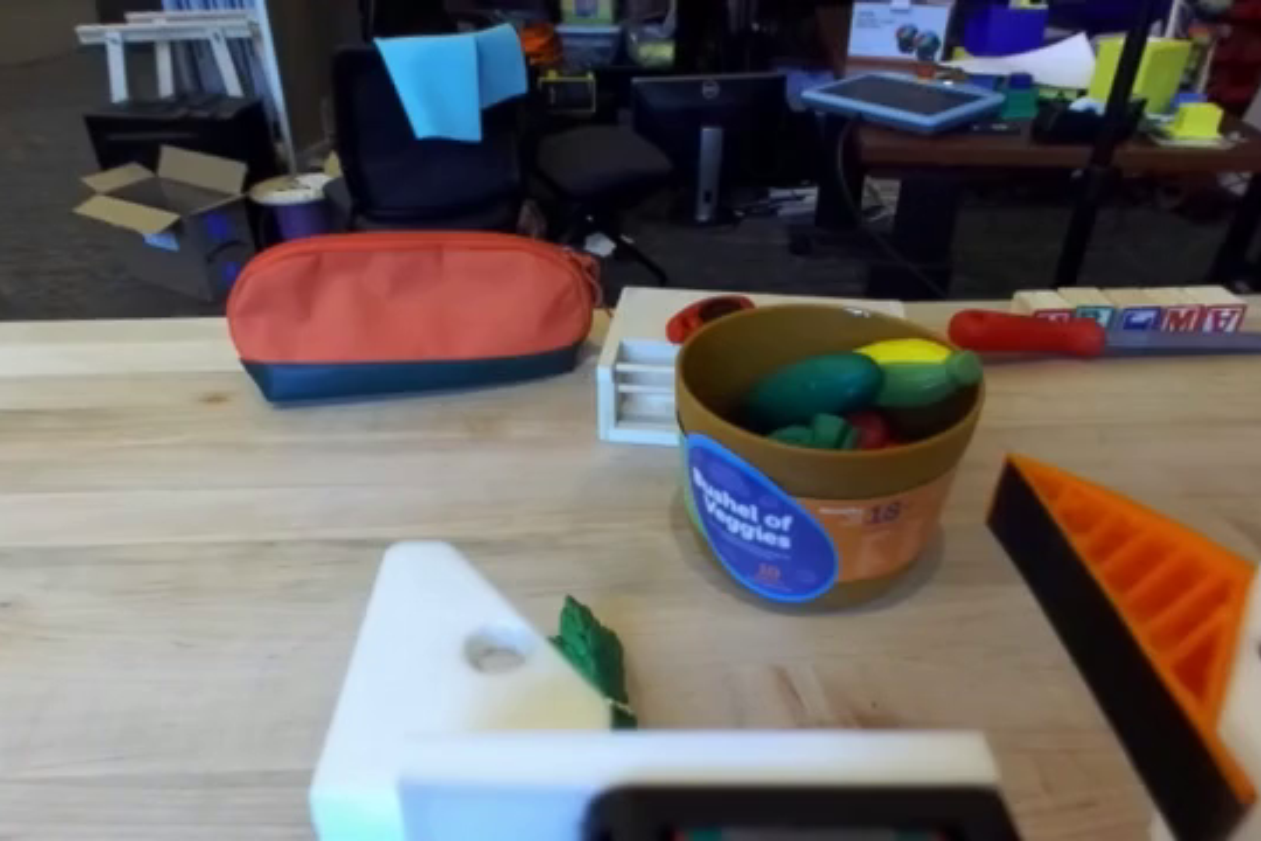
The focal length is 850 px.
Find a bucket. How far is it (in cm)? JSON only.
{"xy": [813, 517], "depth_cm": 36.0}
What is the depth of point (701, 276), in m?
2.762
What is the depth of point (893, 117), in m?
1.470
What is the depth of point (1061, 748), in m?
0.337
